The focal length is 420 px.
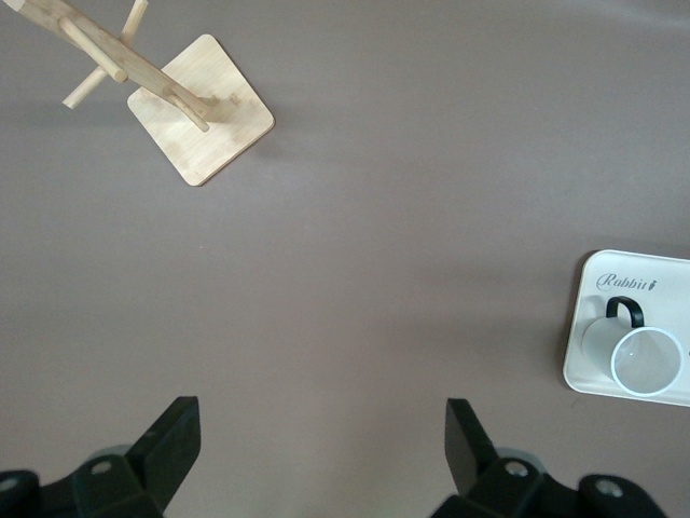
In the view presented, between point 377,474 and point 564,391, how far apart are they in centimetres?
32.1

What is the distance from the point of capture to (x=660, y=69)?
23.23 inches

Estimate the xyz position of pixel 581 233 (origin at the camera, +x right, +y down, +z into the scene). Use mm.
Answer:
(347, -45, 619)

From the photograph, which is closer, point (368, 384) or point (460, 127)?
point (460, 127)

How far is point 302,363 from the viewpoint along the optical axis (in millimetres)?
651

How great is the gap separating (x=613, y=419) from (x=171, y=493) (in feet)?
2.363

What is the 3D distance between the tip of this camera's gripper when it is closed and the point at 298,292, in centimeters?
48.0

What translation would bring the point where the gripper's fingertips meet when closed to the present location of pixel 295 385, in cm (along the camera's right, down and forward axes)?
(-7.2, 12.9, 49.1)

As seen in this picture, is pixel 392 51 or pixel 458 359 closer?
pixel 392 51

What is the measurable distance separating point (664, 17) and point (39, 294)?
3.311ft

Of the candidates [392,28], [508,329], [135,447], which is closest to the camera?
[135,447]

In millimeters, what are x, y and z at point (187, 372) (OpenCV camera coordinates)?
(-255, 173, 658)

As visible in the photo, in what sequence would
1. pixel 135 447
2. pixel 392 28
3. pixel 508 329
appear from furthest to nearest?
1. pixel 508 329
2. pixel 392 28
3. pixel 135 447

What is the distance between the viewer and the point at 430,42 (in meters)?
0.594

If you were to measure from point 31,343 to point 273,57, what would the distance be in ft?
1.916

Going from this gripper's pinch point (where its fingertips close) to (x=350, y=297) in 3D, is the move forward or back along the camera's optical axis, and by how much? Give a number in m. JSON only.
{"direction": "forward", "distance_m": 0.474}

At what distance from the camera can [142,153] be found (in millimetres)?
624

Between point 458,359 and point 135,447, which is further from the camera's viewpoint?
point 458,359

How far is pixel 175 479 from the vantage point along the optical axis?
13.2 cm

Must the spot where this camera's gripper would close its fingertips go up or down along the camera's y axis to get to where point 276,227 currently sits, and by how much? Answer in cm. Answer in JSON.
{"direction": "up", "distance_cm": 11.7}

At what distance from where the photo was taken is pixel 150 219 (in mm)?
634

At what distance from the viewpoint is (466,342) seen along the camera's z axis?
0.640 m

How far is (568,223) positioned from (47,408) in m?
0.867

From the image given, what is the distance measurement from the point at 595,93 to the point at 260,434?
72.1 centimetres

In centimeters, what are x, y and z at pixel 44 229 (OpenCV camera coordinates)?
(-46.9, -5.3, 64.0)

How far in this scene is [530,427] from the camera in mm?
652

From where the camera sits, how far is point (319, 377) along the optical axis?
65.3cm
